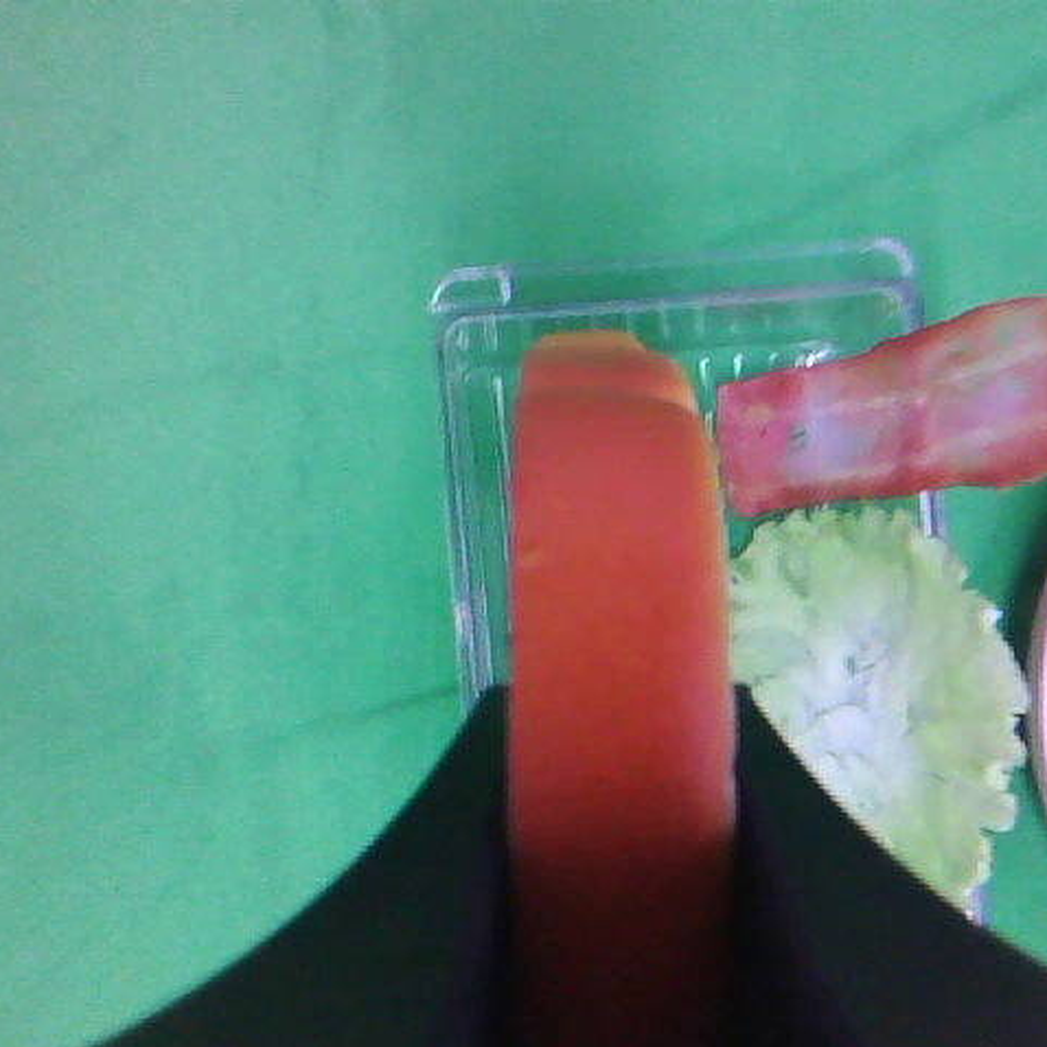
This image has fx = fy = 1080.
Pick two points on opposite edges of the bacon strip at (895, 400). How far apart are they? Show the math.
Real size ≈ 4.3 cm
Opposite edges: (881, 345), (918, 491)
Size in the image = √((918 − 881)² + (491 − 345)²) = 151 px
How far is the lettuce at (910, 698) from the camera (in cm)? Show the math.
Real size ≈ 10.3 cm
Opposite edges: (770, 524), (1011, 822)
Size in the image = √((1011 − 770)² + (822 − 524)²) = 383 px
Depth = focal length × real size / size in the image = 1080 × 10.3 / 383 = 29.0 cm
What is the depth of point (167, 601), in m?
0.311
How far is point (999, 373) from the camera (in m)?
0.264
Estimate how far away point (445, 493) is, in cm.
32.2
